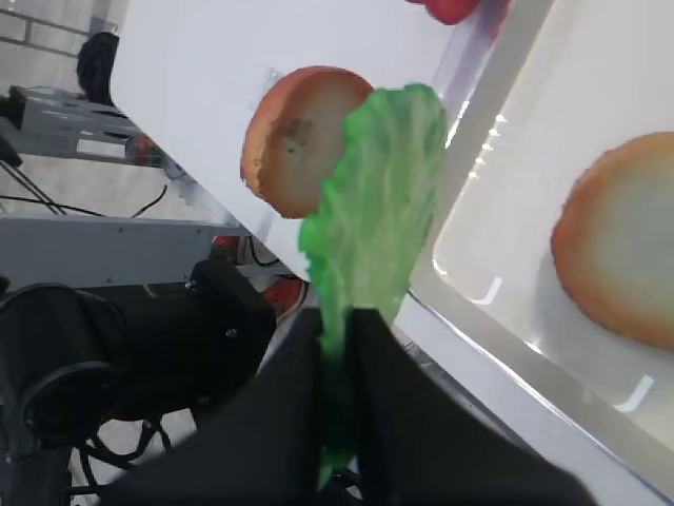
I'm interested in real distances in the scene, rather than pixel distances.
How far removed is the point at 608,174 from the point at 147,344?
0.328 metres

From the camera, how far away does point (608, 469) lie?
25.1cm

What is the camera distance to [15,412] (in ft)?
1.097

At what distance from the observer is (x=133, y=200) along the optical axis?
241.9 cm

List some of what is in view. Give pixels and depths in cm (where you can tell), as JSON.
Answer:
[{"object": "lettuce", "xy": [377, 210]}, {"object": "tray", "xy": [474, 327], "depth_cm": 28.0}]

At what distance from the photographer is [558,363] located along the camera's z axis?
0.267m

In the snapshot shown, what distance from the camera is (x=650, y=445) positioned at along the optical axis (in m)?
0.234

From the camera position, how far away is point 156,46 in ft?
1.767

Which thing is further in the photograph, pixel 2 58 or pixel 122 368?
pixel 2 58

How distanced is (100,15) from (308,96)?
9.313 ft

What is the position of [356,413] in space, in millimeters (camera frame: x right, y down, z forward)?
(3, 36, 105)

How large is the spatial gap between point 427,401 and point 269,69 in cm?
38.6

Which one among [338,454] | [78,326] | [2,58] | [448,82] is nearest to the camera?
[338,454]

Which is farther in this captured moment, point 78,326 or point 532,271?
point 78,326

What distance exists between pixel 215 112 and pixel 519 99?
28.8 cm

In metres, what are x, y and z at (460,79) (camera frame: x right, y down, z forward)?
(0.067, -0.087, 0.286)

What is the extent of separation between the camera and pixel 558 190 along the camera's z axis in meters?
0.268

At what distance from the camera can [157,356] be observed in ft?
1.304
